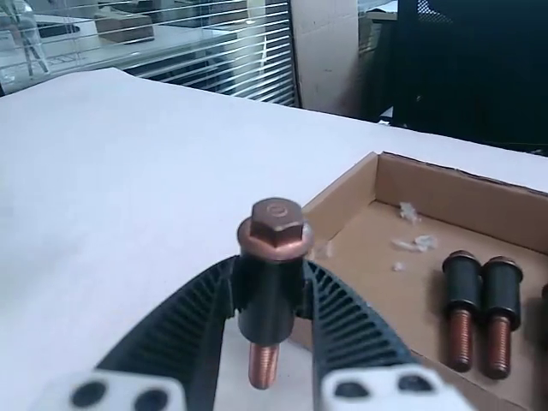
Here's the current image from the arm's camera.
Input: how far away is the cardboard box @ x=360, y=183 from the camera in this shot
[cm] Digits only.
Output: 30.5
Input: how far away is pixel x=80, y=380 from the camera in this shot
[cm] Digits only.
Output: 7.3
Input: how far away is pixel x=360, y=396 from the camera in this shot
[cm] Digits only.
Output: 7.3
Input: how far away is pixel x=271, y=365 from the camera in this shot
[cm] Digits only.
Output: 14.0
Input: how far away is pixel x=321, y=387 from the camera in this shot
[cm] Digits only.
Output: 7.6
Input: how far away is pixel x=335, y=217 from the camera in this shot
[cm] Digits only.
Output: 28.7
